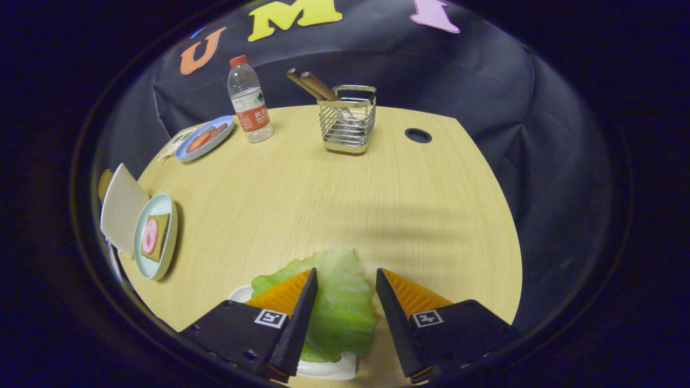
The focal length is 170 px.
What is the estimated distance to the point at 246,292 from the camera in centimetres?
13.6

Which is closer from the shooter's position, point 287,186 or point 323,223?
point 323,223

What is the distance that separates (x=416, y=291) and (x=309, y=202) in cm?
17.4

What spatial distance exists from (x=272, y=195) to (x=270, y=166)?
0.077 m

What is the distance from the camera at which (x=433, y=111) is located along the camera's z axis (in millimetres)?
517

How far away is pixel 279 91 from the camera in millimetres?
485

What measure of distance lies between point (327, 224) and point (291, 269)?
7.4 centimetres

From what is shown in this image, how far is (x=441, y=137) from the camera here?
32.6cm

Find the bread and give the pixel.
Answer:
(156, 235)

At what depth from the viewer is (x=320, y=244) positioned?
0.605ft

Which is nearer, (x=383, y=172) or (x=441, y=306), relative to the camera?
(x=441, y=306)

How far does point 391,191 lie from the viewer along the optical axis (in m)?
0.233

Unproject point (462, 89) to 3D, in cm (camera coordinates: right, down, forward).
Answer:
(39.6, -43.9, 38.4)

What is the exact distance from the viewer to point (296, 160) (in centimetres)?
28.0

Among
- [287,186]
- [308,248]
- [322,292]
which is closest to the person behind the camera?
[322,292]

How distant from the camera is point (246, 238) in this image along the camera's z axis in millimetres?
186

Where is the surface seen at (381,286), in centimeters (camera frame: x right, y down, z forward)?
(2.5, 8.2, 12.0)

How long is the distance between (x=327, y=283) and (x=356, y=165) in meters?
0.198
